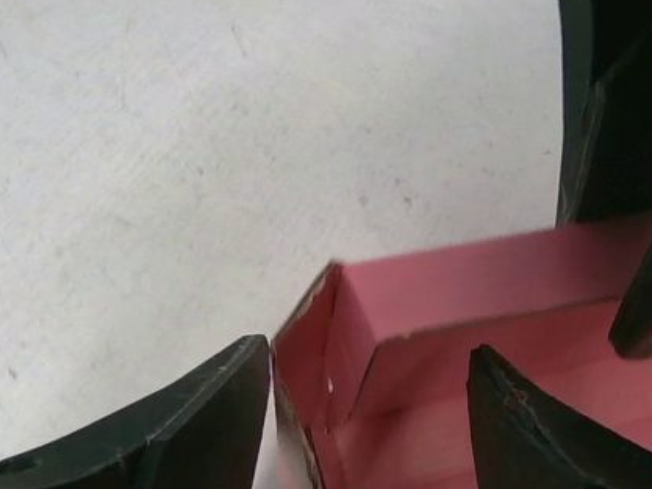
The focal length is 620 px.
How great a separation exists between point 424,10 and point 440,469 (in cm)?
23.3

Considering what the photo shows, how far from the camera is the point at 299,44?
295 millimetres

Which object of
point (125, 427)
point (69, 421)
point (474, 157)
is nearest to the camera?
point (125, 427)

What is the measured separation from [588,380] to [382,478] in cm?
7.8

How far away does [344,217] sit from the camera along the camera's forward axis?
0.24 meters

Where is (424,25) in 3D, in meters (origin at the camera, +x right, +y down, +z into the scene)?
(0.050, -0.109, 0.311)

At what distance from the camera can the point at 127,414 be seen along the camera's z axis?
97 millimetres

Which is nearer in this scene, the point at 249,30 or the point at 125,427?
the point at 125,427

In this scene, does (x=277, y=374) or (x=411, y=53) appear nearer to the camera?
(x=277, y=374)

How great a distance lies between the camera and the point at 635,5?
0.11 m

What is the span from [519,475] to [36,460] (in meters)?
0.07

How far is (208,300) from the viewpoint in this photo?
0.22 meters

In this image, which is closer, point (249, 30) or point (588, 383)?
point (588, 383)

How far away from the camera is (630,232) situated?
154 millimetres

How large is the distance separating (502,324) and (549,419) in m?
0.05

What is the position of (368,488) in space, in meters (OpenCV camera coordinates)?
(0.012, 0.072, 0.177)

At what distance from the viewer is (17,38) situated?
283 mm

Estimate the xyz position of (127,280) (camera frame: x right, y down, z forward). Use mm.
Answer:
(-68, 13, 220)

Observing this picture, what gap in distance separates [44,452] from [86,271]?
146 mm

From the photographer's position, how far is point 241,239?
0.23 meters

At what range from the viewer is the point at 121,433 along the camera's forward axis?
89mm

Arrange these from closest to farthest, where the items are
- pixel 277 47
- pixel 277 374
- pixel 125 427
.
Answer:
pixel 125 427 → pixel 277 374 → pixel 277 47

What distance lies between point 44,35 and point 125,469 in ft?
0.86
